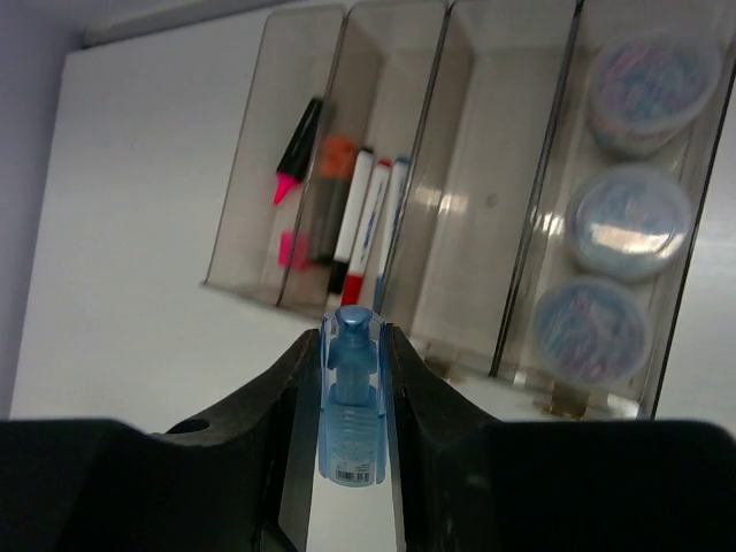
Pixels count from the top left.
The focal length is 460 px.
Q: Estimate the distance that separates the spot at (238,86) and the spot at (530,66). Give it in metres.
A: 0.283 m
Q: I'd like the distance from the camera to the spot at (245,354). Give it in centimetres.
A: 41.5 cm
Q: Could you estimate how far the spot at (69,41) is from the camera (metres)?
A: 0.644 m
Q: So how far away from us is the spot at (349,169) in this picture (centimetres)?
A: 36.3 cm
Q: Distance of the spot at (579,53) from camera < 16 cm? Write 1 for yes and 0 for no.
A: 0
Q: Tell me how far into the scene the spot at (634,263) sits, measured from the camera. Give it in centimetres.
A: 22.5 cm
